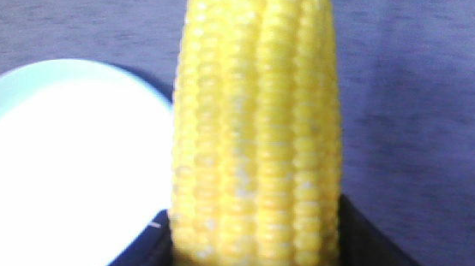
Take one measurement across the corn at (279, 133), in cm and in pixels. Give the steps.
True span: about 4.2 cm
Endpoints: (174, 133), (339, 133)
Apparent span = 339 - 174 = 165 px
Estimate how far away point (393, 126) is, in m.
0.232
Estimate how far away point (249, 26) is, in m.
0.099
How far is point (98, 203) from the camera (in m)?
0.249
